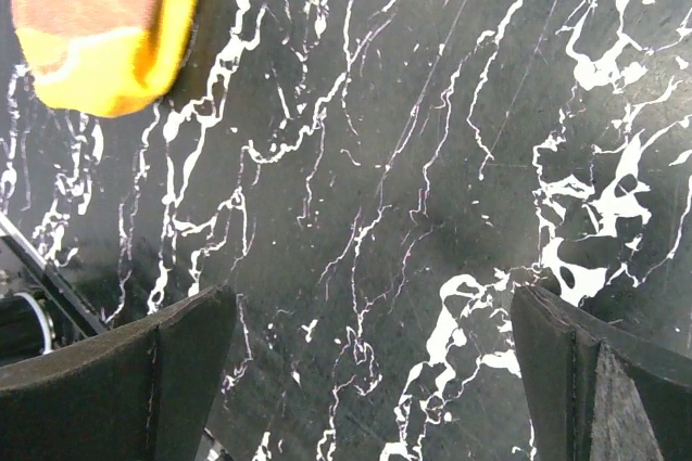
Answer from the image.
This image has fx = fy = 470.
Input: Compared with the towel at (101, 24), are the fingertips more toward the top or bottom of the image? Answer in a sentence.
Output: The fingertips are closer to the bottom edge than the towel at (101, 24).
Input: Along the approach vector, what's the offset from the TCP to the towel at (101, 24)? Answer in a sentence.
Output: Projected onto the approach axis, the distance from the fingertips to the towel at (101, 24) comes to 175 mm.
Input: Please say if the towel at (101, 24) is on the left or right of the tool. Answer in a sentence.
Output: In this image, the towel at (101, 24) sits on the gripper's left.
